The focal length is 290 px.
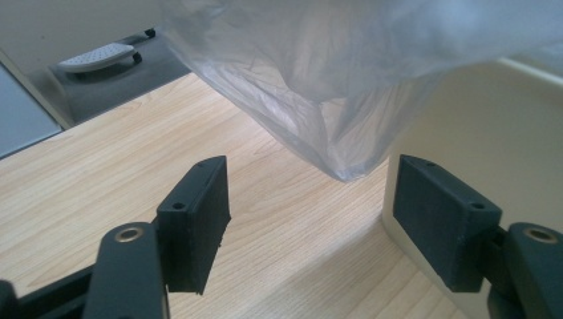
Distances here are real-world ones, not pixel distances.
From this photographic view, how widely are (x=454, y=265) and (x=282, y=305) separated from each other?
132 mm

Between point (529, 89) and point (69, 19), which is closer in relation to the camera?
point (529, 89)

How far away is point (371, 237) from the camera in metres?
0.200

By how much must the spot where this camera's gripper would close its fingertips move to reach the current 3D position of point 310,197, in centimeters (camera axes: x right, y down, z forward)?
(1.2, 2.3, 11.5)

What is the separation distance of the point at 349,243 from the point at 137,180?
0.195 metres

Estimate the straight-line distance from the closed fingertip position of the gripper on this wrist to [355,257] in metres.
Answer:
0.105

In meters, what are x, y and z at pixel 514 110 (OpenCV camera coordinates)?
(0.087, -0.018, 0.107)

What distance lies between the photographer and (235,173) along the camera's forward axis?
0.255 m

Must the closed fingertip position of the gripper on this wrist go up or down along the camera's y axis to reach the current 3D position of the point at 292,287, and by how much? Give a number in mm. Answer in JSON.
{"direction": "down", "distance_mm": 75}

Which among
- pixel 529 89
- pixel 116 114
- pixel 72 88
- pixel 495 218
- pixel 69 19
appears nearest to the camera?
pixel 495 218

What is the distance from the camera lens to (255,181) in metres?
0.246

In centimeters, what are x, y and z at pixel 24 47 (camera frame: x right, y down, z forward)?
(-93.4, -40.7, 103.8)

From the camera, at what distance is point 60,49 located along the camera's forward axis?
43.54 inches

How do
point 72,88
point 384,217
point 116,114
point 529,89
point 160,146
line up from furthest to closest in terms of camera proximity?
point 72,88
point 116,114
point 160,146
point 384,217
point 529,89

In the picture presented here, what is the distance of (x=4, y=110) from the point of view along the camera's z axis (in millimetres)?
1081

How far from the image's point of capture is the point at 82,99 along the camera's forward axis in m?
1.508

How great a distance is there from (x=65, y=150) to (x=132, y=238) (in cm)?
31.3

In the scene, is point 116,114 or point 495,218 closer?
point 495,218

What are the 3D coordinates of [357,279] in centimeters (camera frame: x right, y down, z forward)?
(4.8, 7.6, 18.2)

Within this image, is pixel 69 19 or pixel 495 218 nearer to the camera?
pixel 495 218

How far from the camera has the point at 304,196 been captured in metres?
0.230

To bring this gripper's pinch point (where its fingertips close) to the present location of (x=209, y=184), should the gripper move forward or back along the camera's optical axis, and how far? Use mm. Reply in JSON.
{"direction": "back", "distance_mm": 31}

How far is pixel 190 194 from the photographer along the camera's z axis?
7.6 cm

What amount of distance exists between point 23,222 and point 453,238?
0.319 m

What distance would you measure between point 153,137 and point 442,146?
0.889 ft

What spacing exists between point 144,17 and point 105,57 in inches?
21.58

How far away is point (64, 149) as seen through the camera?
0.307 metres
